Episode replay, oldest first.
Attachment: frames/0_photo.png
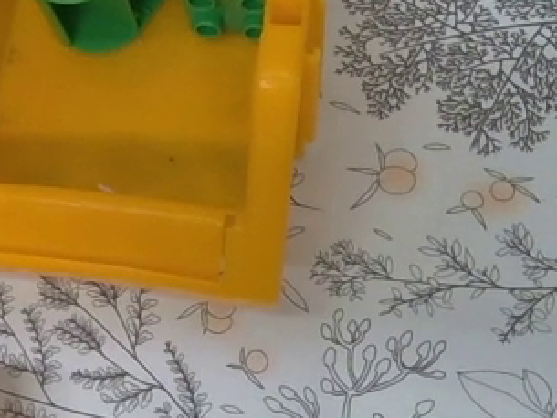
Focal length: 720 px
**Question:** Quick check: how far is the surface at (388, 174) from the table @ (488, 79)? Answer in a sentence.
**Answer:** The real-world distance between the surface at (388, 174) and the table @ (488, 79) is approximately 4.4 centimeters.

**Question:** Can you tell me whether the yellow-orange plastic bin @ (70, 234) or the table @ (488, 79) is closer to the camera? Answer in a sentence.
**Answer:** Depth-wise, of the yellow-orange plastic bin @ (70, 234) and the table @ (488, 79), the nearer is the yellow-orange plastic bin.

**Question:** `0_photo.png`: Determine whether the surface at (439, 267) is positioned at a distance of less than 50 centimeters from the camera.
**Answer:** Yes.

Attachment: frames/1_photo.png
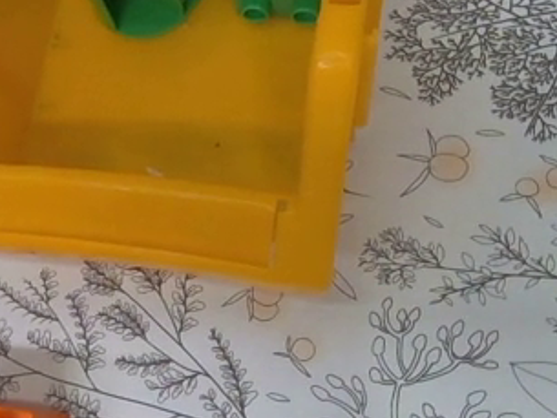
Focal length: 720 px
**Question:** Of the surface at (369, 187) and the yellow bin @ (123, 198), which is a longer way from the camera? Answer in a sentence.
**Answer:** Out of the surface at (369, 187) and the yellow bin @ (123, 198), the one further from the camera is the surface at (369, 187).

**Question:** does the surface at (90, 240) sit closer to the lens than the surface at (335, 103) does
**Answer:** No.

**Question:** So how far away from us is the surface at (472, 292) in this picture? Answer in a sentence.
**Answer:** The camera's distance to the surface at (472, 292) comes out to 21.4 centimeters.

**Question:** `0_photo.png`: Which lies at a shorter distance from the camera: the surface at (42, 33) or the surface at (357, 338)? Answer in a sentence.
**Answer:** Between the surface at (42, 33) and the surface at (357, 338), the one more in the foreground is the surface at (357, 338).

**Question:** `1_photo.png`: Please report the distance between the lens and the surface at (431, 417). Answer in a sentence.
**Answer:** Along the camera's viewing axis, the surface at (431, 417) is 20.4 centimeters out.

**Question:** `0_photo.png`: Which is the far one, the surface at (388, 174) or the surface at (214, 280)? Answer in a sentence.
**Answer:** For the surface at (388, 174) versus the surface at (214, 280), the deeper object is the surface at (388, 174).

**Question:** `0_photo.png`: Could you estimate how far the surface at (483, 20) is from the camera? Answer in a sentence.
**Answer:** From where the picture was taken, the surface at (483, 20) is about 24.3 centimeters away.

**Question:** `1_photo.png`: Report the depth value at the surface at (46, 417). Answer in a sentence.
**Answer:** The depth of the surface at (46, 417) is 19.4 centimeters.

